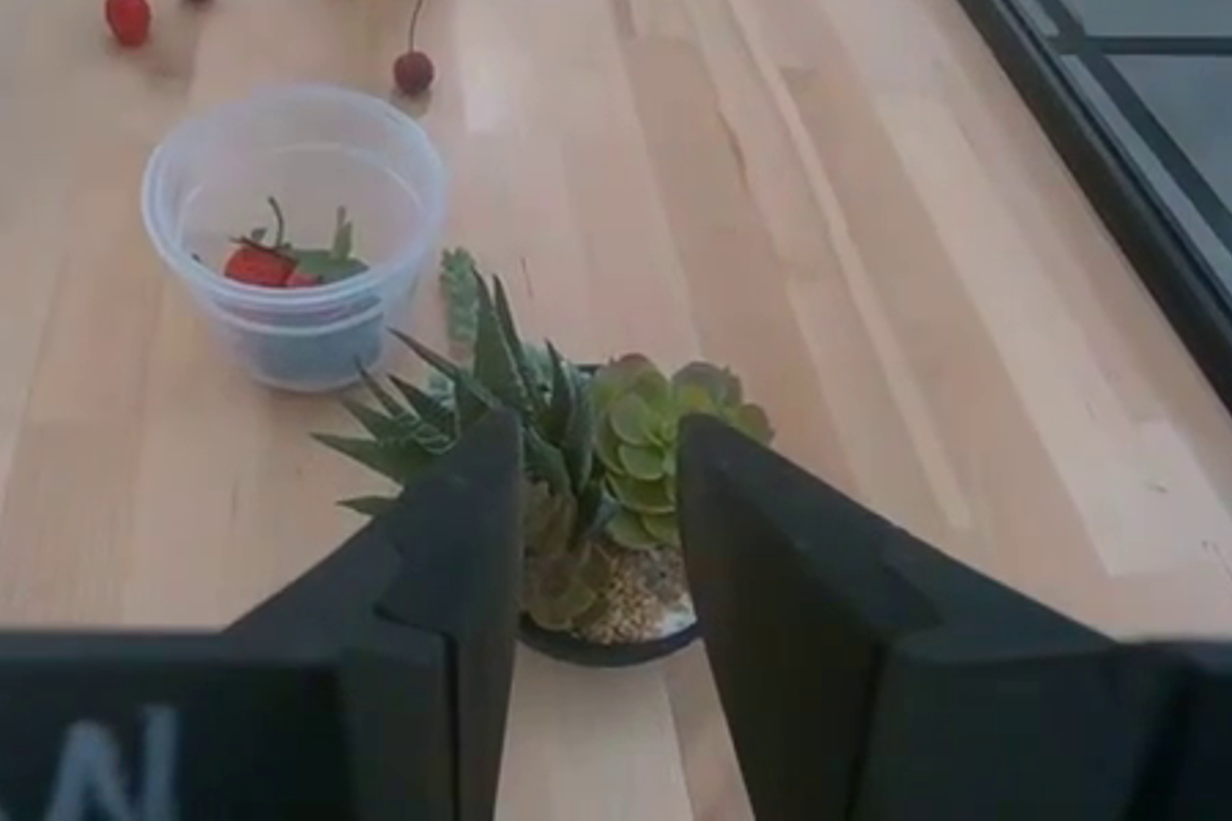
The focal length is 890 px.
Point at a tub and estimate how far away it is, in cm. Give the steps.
Location: (291, 225)
Opposite edges: (219, 104), (399, 324)
Apparent span = sqrt((399 - 219)**2 + (324 - 104)**2) = 284 px
Physical span ~ 10.9 cm
Depth = focal length * physical span / apparent span = 890 * 10.9 / 284 = 34.2 cm
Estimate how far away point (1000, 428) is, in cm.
38.7
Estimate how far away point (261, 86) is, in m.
0.467
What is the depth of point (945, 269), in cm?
44.0
